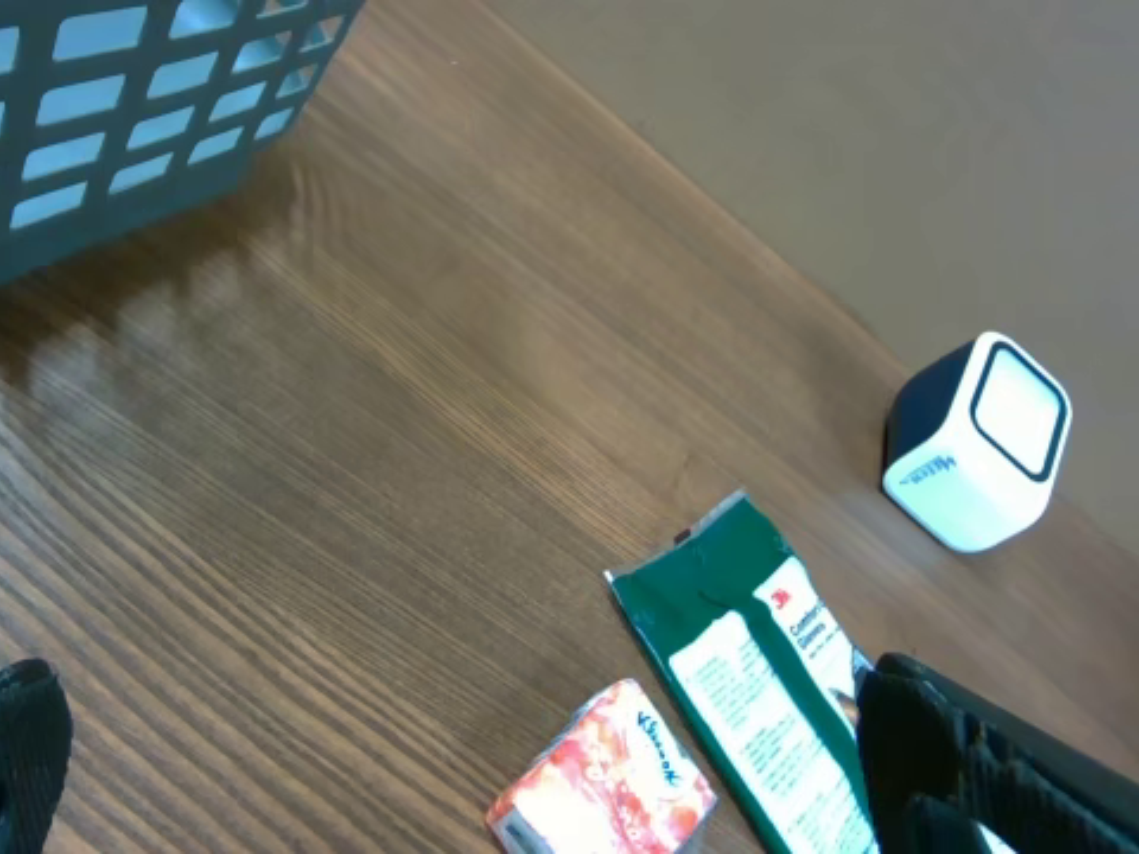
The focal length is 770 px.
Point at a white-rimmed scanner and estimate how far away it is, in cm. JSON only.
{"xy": [978, 423], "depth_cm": 48.4}
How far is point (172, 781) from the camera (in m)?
0.223
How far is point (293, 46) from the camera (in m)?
0.295
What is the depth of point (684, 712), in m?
0.327
